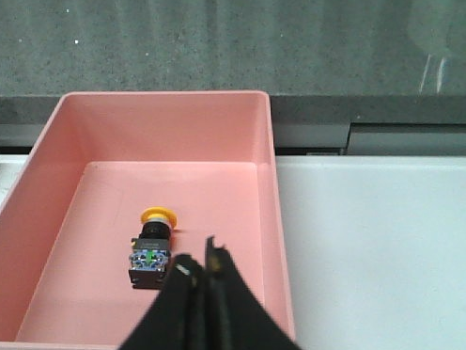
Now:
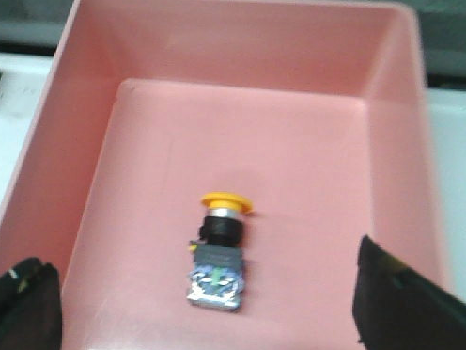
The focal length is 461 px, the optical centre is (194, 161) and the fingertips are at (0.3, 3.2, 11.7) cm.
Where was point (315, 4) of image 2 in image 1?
[209, 91]
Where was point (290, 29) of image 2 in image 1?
[198, 110]
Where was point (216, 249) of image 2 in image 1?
[150, 240]
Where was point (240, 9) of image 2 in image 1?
[166, 100]
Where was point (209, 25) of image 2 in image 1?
[148, 111]
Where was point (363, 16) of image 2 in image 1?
[239, 98]
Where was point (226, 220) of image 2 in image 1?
[158, 223]
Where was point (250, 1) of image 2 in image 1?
[171, 93]
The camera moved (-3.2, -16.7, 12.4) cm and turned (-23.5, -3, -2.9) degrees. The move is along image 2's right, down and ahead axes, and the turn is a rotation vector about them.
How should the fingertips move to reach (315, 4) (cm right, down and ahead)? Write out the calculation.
Match in image 1: (209, 91)
Lens distortion: small
Corrected for the turn = (209, 91) rotated by (23.5, 3, 2.9) degrees = (248, -127)
Parallax in y = -127 − 4 = -131 px
Pixels from centre = -127 − 161 = -288 px
Depth = (focal length × move down − pixels from centre × move ahead) ÷ parallax = (461 × (-16.7) − (-288) × 12.4) ÷ (-131) = (-7698.7 − (-3571.2)) ÷ (-131) = -4127.5 ÷ (-131) = 31.5 cm
Right of the camera = (x − centre x) × depth ÷ focal length = (315 − 194) × 31.5 ÷ 461 = 8.3 cm
Down from the camera = (y − centre y) × depth ÷ focal length = (4 − 161) × 31.5 ÷ 461 = -10.7 cm
From the fingertips = (right, down, depth) − fingertips = (8.3, -10.7, 31.5) − (0.3, 3.2, 11.7) = (8.0, -13.9, 19.8) cm
Between the fingers? no
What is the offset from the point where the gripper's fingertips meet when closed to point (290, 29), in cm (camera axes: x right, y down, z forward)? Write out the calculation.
Match in image 1: (198, 110)
Lens distortion: small
Corrected for the turn = (198, 110) rotated by (23.5, 3, 2.9) degrees = (233, -102)
Parallax in y = -102 − 29 = -131 px
Pixels from centre = -102 − 161 = -263 px
Depth = (focal length × move down − pixels from centre × move ahead) ÷ parallax = (461 × (-16.7) − (-263) × 12.4) ÷ (-131) = (-7698.7 − (-3261.2)) ÷ (-131) = -4437.5 ÷ (-131) = 33.9 cm
Right of the camera = (x − centre x) × depth ÷ focal length = (290 − 194) × 33.9 ÷ 461 = 7.1 cm
Down from the camera = (y − centre y) × depth ÷ focal length = (29 − 161) × 33.9 ÷ 461 = -9.7 cm
From the fingertips = (right, down, depth) − fingertips = (7.1, -9.7, 33.9) − (0.3, 3.2, 11.7) = (6.8, -12.9, 22.2) cm
Between the fingers? no
